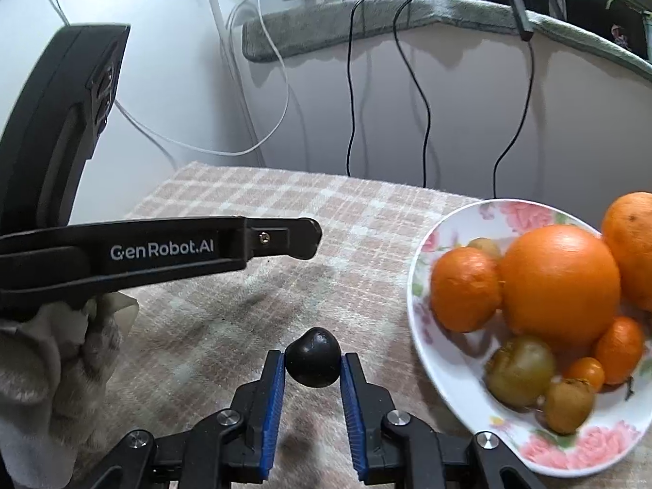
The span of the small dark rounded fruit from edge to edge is 23mm.
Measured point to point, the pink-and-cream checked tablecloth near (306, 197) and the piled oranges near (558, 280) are 216mm apart.
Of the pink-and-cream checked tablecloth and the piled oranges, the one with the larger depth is the pink-and-cream checked tablecloth.
